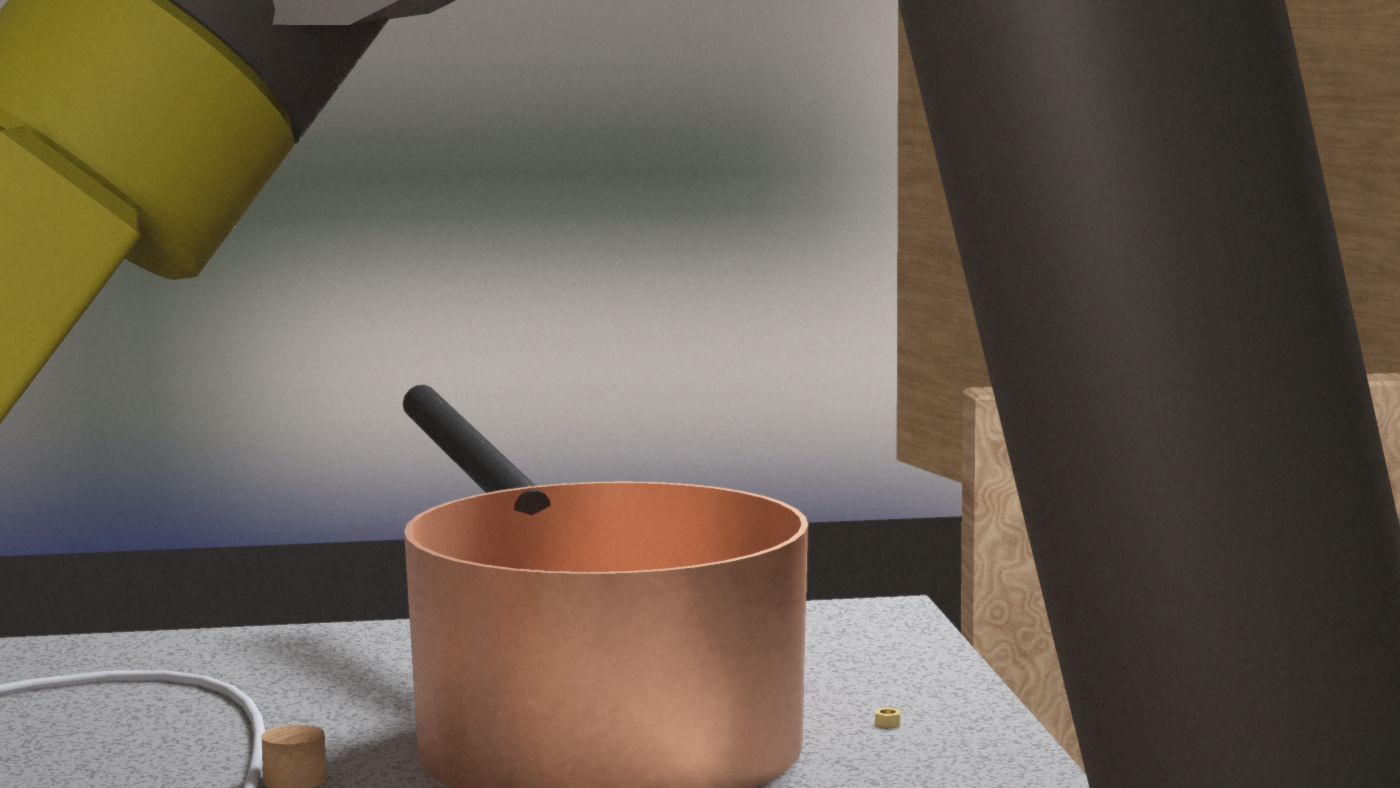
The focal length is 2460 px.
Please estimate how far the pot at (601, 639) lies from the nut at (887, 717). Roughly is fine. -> 20 centimeters or so.
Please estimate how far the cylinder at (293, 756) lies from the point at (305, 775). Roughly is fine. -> 1 centimeter or so.
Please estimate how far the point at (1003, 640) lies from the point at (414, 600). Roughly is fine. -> 143 centimeters or so.
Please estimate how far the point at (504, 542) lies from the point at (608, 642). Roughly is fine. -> 19 centimeters or so.
